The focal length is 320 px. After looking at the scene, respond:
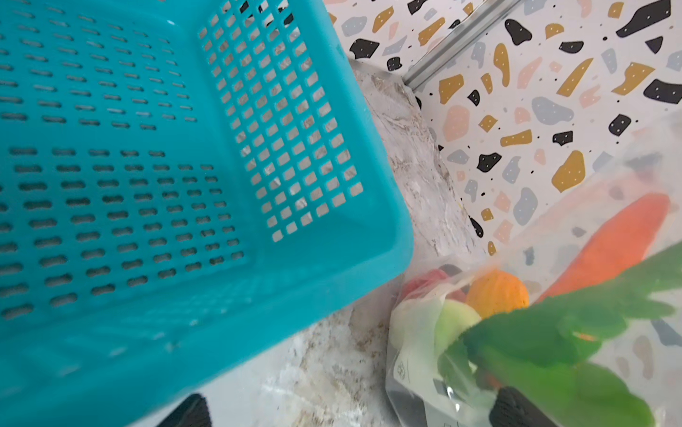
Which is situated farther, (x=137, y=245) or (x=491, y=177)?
(x=491, y=177)

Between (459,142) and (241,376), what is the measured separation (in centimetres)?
55.6

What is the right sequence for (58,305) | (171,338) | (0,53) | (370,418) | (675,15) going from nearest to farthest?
1. (171,338)
2. (58,305)
3. (0,53)
4. (370,418)
5. (675,15)

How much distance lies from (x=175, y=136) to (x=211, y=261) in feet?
0.27

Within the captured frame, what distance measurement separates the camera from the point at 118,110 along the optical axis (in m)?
0.20

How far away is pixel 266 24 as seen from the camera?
0.767 ft

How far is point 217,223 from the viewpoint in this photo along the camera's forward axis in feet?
0.72

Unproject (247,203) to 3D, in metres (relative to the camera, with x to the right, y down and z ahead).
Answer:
(-0.068, -0.006, 0.237)

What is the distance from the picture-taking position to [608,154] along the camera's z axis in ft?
1.60

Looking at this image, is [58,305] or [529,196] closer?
[58,305]

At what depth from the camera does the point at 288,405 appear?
0.673 feet

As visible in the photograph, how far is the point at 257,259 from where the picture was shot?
0.744ft

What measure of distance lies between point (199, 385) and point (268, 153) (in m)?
0.17

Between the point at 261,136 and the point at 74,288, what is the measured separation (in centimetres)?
13.4

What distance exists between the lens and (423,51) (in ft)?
1.94

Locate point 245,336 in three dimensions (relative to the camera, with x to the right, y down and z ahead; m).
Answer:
(-0.029, 0.036, 0.098)

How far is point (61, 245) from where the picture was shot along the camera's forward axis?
158 mm
